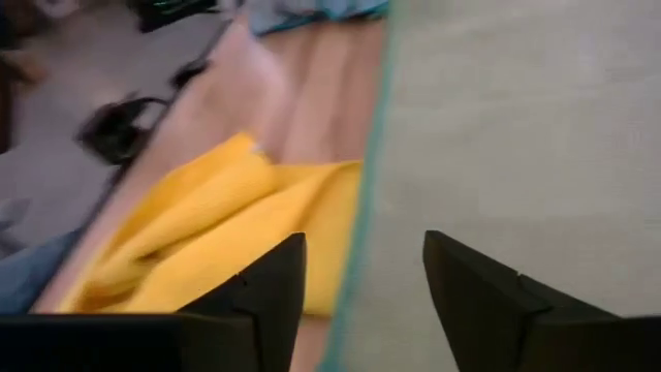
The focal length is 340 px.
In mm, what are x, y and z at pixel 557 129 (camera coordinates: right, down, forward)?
(128, -33, 189)

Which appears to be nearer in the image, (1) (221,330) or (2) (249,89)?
(1) (221,330)

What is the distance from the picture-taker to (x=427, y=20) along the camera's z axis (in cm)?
31.7

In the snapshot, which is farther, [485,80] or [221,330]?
[485,80]

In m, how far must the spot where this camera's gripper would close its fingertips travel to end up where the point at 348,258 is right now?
0.065

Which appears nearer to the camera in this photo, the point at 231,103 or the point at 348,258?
the point at 348,258

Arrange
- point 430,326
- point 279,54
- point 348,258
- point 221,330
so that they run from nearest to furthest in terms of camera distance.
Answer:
point 221,330 → point 430,326 → point 348,258 → point 279,54

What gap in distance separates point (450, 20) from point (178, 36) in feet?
1.725

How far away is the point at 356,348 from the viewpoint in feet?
0.505

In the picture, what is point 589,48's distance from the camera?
21.9 centimetres

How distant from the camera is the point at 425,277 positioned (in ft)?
0.536

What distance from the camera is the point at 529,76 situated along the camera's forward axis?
0.223m

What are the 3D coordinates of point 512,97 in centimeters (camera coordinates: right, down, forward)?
(11.8, -5.9, 21.6)

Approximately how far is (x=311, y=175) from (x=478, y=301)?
15.6cm

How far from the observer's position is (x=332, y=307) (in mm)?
164

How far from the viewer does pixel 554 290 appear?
6.7cm

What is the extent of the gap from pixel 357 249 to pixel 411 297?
0.121 ft

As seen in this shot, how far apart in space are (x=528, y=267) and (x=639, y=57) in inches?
6.22

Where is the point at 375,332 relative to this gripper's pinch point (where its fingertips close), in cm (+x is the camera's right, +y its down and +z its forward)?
(1.0, 4.9, 4.7)

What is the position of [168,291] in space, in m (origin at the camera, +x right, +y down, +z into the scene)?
(-0.088, 0.056, 0.181)

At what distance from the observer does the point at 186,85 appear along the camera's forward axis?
0.437 m

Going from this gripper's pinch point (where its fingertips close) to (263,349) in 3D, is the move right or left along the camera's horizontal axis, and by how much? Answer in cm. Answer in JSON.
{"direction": "left", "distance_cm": 2.3}

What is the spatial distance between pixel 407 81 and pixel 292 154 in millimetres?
109

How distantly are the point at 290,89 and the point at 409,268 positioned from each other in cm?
22.4

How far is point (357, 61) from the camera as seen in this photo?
12.42 inches

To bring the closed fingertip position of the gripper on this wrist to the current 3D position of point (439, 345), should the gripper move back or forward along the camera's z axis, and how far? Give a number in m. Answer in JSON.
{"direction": "forward", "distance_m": 0.034}

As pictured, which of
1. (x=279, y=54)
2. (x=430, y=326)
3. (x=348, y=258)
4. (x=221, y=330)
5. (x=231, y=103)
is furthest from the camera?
(x=279, y=54)
